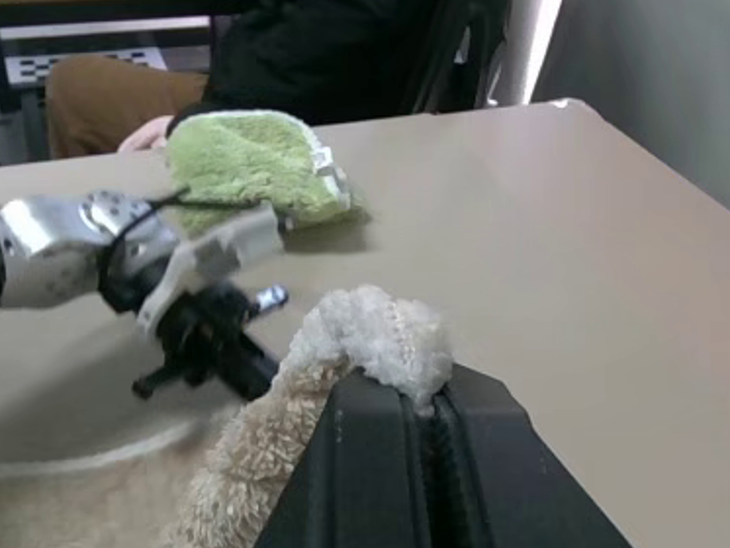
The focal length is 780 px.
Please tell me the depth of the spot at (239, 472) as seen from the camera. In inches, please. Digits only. 4.3
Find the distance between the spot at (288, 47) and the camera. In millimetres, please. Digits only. 945
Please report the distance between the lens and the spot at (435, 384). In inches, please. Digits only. 3.4
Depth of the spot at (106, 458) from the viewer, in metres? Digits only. 0.413
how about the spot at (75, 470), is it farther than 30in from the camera no
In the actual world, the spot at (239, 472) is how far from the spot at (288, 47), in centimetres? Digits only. 89.1
